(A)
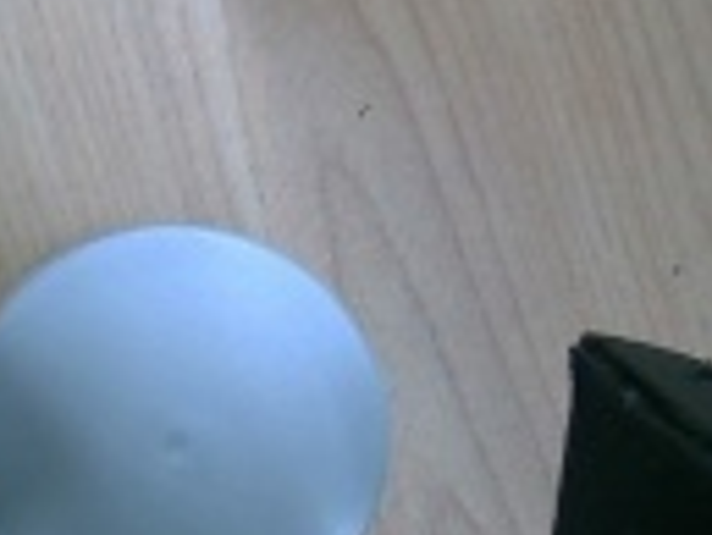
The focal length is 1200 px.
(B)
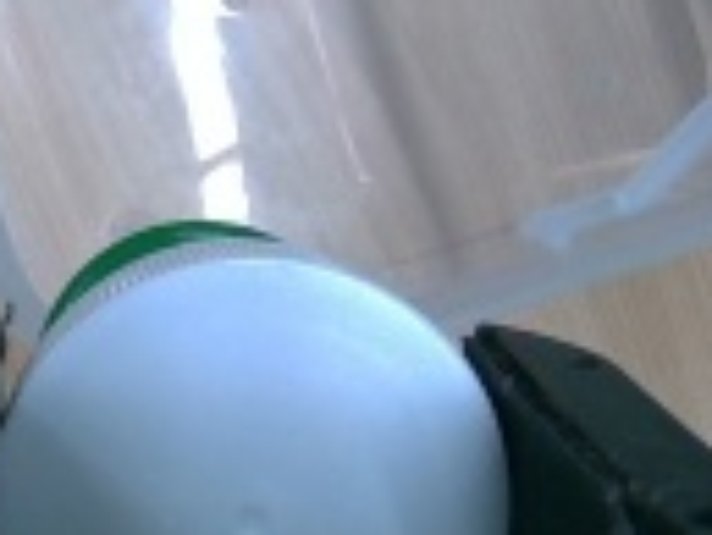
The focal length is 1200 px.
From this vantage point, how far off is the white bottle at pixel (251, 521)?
8.7cm
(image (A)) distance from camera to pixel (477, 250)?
17.3cm
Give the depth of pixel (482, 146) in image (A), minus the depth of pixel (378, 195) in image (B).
-12.4cm
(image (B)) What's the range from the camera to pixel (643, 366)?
31.3cm
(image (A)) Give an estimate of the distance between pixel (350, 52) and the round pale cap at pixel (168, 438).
7.2cm
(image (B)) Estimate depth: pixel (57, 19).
27.7cm
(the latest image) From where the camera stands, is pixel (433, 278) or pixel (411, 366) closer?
pixel (411, 366)
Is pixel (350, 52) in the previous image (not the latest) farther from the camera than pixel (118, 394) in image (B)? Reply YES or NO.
YES
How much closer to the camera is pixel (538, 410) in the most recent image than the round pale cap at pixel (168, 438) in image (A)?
2.2cm
